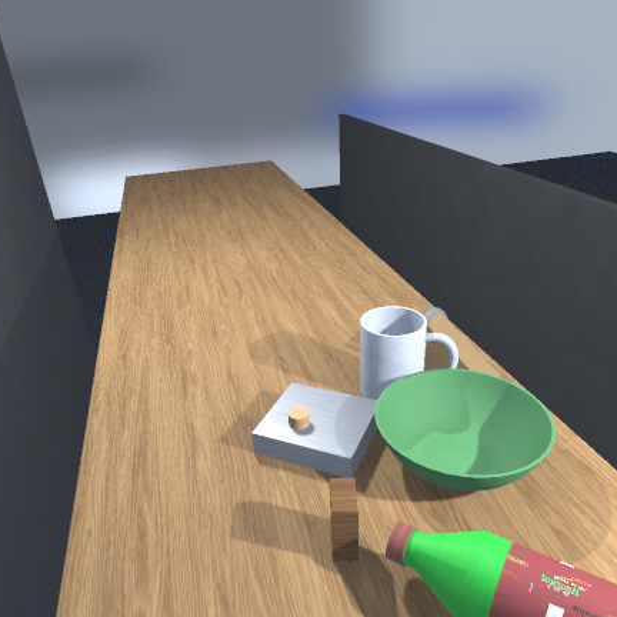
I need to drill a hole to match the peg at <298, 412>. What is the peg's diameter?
21 mm
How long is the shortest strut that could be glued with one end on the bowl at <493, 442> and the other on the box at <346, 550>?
52 mm
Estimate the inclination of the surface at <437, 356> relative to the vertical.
0°
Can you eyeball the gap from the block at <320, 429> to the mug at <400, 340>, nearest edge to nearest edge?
24 mm
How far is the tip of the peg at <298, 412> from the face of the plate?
14 mm
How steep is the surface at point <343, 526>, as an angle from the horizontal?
90°
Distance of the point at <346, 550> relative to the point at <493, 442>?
204 mm
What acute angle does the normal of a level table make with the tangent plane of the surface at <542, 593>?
66°
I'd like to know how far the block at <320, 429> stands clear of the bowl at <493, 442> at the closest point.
16 mm
